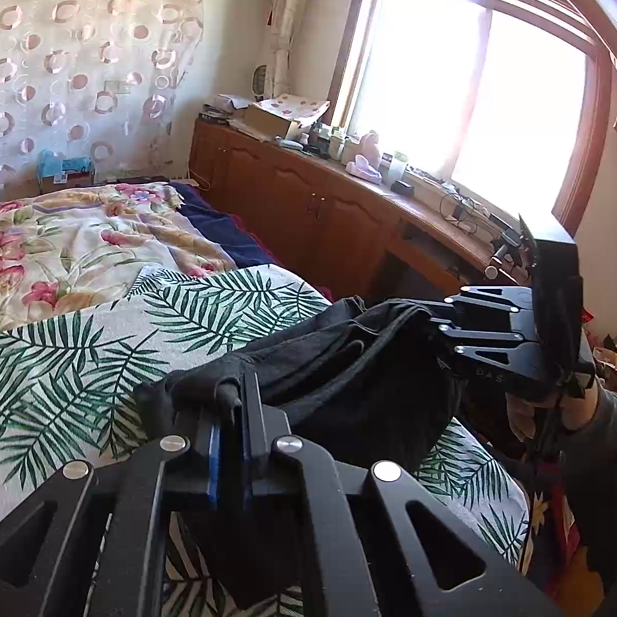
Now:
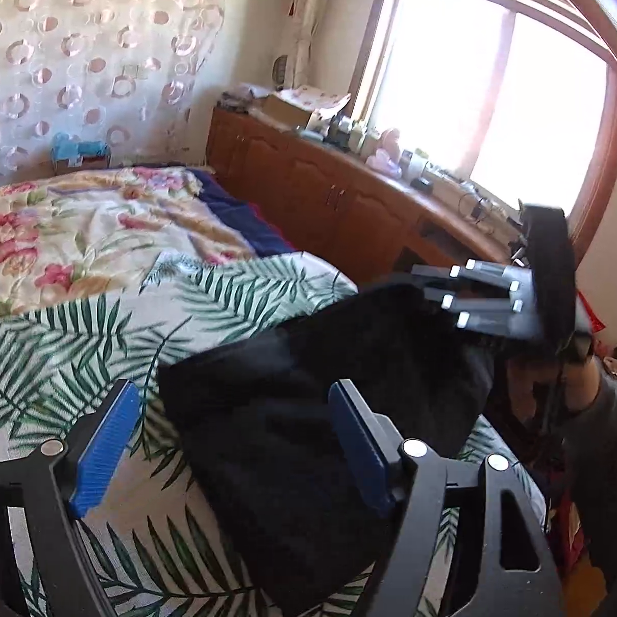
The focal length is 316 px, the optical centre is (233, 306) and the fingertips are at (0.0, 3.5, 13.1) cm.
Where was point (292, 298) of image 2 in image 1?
[255, 308]
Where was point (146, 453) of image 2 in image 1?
[113, 452]
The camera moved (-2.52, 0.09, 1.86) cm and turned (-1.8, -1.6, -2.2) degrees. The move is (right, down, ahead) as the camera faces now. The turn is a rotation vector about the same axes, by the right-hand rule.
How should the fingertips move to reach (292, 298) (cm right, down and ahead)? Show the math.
In image 1: (255, 308)
Lens distortion: small
Without the rotation = (255, 308) rotated by (1.8, 1.6, 2.2) degrees = (264, 299)
Disparity in x = 264 - 292 = -28 px
Pixels from centre = 264 - 233 = 31 px
Depth = (focal length · move right - pixels from centre · move ahead) / disparity = (316 · (-2.52) - 31 · 1.86) / (-28) = (-796.32 - 57.66) / (-28) = -853.98 / (-28) = 30.5 cm
Right of the camera = (x - centre x) · depth / focal length = (292 - 233) · 30.5 / 316 = 5.7 cm
Down from the camera = (y - centre y) · depth / focal length = (298 - 306) · 30.5 / 316 = -0.8 cm
From the fingertips = (right, down, depth) - fingertips = (5.7, -0.8, 30.5) - (0.0, 3.5, 13.1) = (5.7, -4.3, 17.4) cm
Between the fingers? no
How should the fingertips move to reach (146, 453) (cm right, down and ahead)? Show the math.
In image 1: (113, 452)
Lens distortion: too large to triangulate
Depth ≈ 16.4 cm
Right of the camera ≈ -5.0 cm
Down from the camera ≈ 8.5 cm
From the fingertips = (right, down, depth) - fingertips = (-5.0, 8.5, 16.4) - (0.0, 3.5, 13.1) = (-5.0, 5.0, 3.3) cm
Between the fingers? no
